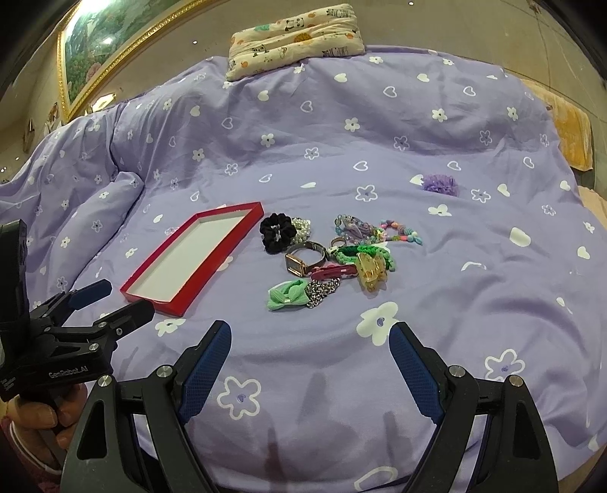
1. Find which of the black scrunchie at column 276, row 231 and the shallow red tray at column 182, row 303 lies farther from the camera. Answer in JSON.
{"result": "black scrunchie"}
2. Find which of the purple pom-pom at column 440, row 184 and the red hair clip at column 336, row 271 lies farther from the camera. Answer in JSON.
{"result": "purple pom-pom"}
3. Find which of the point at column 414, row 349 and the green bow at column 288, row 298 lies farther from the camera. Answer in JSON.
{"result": "green bow at column 288, row 298"}
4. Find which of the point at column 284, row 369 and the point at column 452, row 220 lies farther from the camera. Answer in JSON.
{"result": "point at column 452, row 220"}
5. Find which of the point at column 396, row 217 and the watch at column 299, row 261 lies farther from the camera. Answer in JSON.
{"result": "point at column 396, row 217"}
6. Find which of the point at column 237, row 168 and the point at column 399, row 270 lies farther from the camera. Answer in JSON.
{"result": "point at column 237, row 168"}
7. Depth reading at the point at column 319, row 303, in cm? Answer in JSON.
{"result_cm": 26.1}
